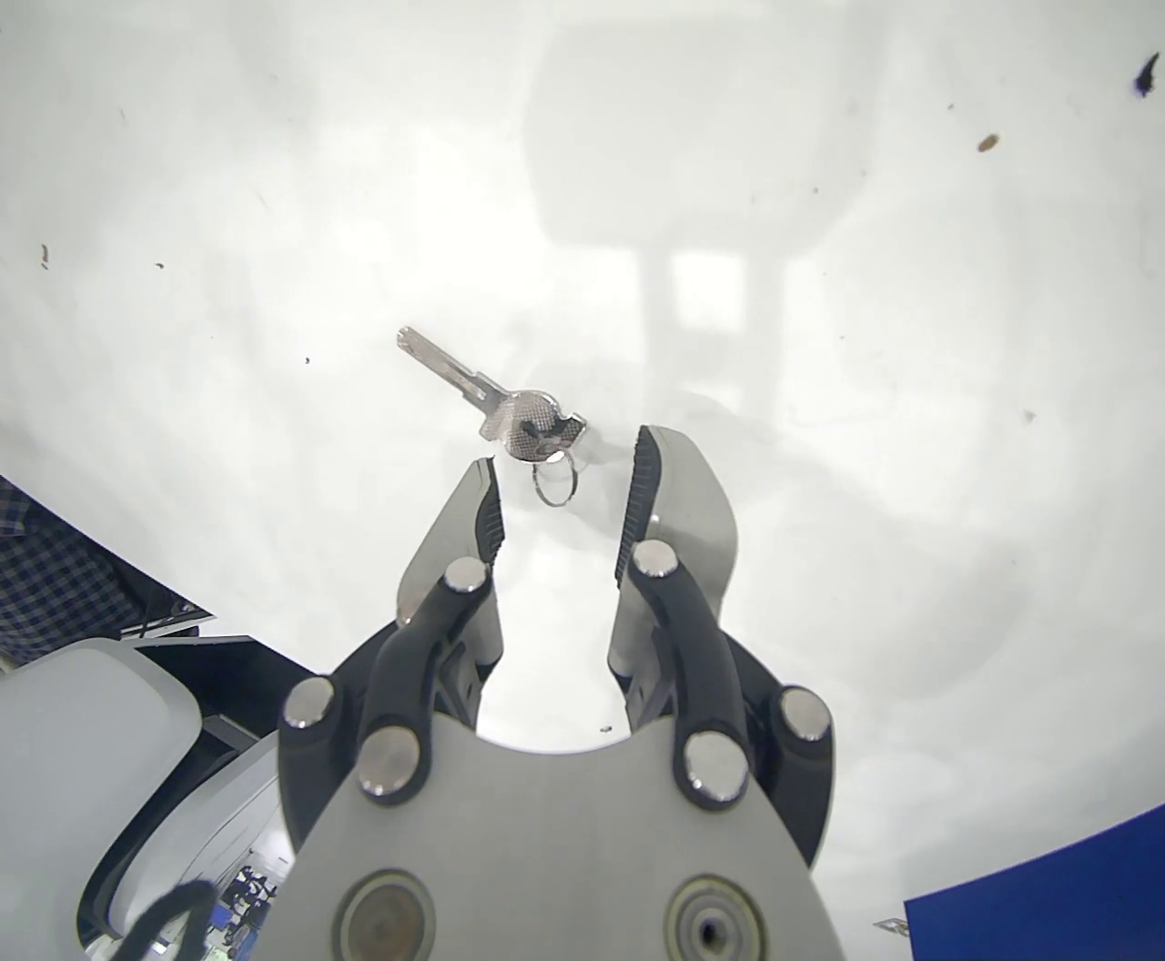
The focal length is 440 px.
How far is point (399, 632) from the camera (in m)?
0.076
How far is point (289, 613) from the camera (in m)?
0.249
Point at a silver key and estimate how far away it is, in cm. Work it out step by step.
Pixel: (528, 421)
Endpoints: (397, 339), (566, 448)
Size in the image = √((566 - 397)² + (448 - 339)²) = 201 px
Physical size ≈ 6.4 cm
Depth = focal length × physical size / size in the image = 440 × 6.4 / 201 = 14.0 cm
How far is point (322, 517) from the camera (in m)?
0.196
